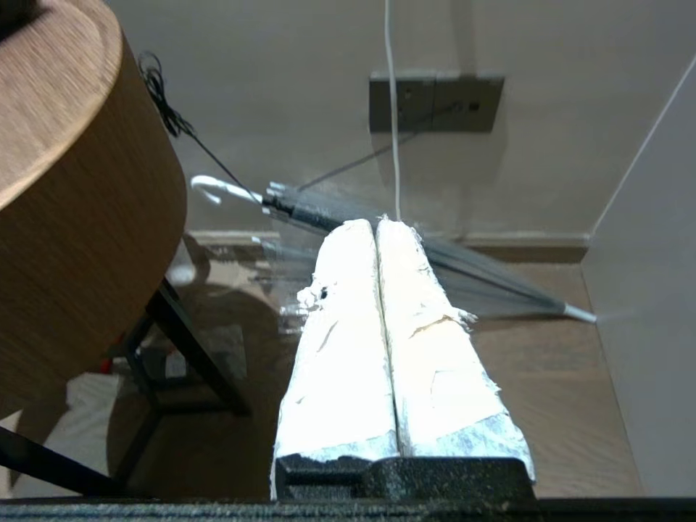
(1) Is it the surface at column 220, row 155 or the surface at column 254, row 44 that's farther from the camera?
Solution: The surface at column 220, row 155.
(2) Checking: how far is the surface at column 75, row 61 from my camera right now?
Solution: 33.9 cm.
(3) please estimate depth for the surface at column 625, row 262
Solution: 74.5 cm.
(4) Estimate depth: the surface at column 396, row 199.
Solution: 81.2 cm.
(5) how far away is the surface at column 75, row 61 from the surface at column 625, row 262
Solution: 77.3 cm.
